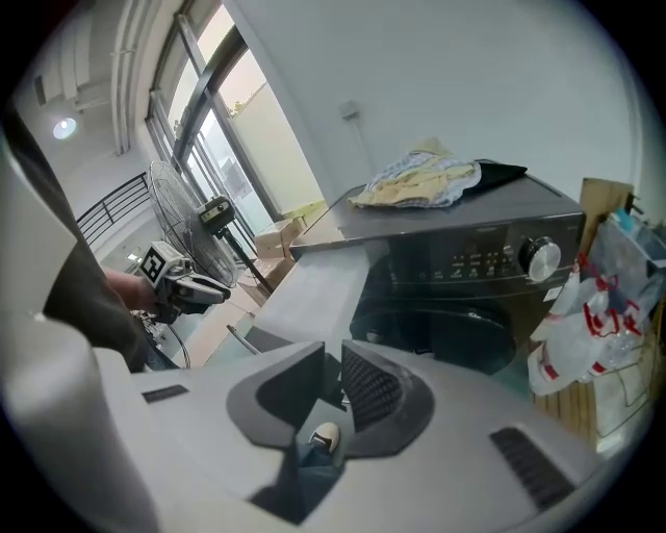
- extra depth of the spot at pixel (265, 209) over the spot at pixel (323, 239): 147.6 centimetres
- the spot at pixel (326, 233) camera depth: 34.4 centimetres
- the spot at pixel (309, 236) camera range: 37.3 centimetres
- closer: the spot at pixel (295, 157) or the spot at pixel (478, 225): the spot at pixel (478, 225)
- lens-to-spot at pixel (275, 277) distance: 128.5 centimetres
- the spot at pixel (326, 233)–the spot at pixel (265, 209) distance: 177.5 centimetres
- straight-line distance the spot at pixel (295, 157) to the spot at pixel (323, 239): 136.6 centimetres
